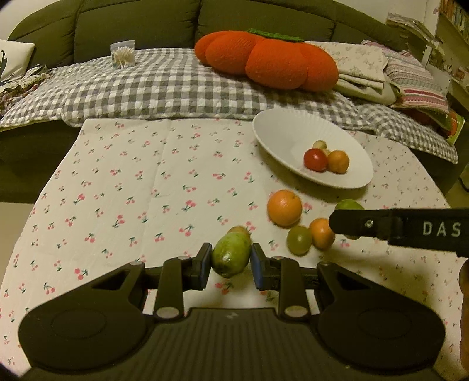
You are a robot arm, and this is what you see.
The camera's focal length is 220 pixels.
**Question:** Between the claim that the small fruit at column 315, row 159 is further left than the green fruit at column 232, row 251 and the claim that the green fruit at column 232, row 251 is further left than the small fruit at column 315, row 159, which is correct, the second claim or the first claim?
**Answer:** the second claim

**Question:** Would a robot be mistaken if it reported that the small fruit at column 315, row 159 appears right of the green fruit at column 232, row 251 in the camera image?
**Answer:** no

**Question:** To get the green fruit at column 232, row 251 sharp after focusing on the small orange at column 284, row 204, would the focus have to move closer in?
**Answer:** yes

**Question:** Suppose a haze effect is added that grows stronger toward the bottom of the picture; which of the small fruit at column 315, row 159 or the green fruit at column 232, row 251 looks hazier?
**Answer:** the green fruit

